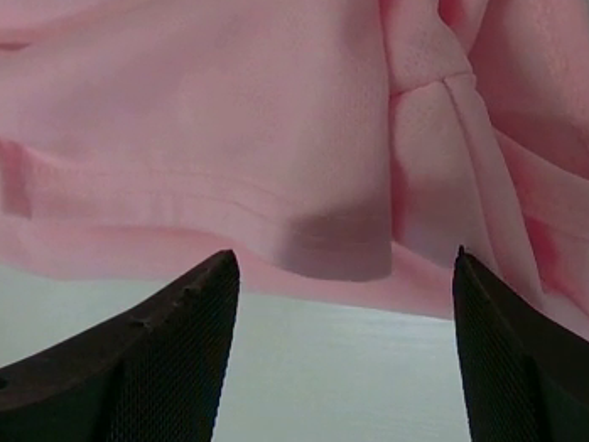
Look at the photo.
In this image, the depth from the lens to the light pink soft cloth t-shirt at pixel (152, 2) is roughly 20 cm.
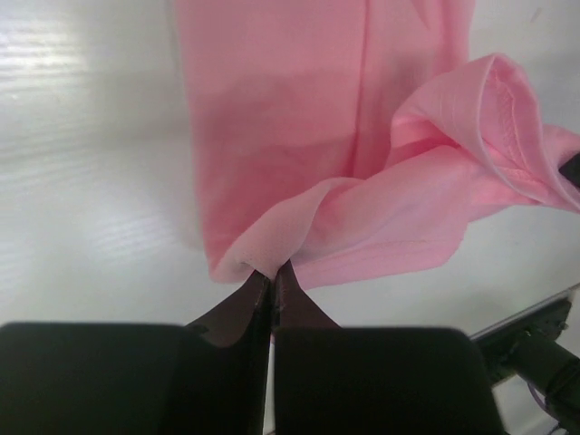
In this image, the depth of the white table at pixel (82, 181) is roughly 18 cm.
